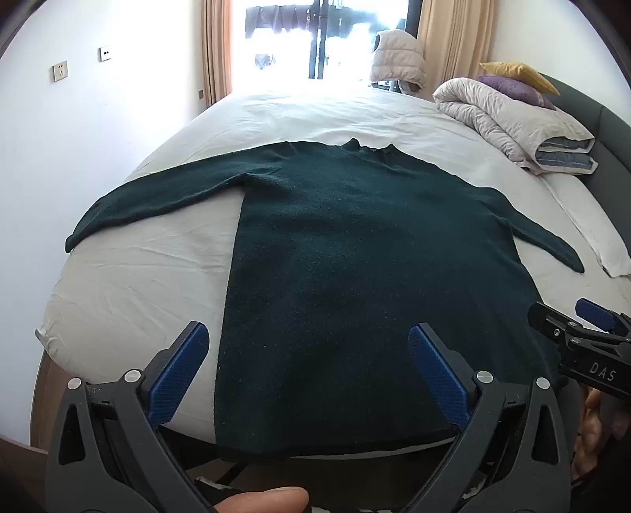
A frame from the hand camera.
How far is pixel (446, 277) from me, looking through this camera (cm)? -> Along the camera's viewing axis, pixel (446, 277) is 35.0 cm out.
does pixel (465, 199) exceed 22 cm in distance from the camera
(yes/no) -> Yes.
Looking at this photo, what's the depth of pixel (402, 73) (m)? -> Looking through the camera, pixel (402, 73) is about 1.690 m away.
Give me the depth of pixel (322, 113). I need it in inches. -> Relative to the camera, pixel (322, 113) sits at a depth of 33.8 in.
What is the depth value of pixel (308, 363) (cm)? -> The estimated depth of pixel (308, 363) from the camera is 25.1 cm.
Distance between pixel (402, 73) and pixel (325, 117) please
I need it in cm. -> The segment joining pixel (402, 73) and pixel (325, 117) has a length of 165.9 cm.
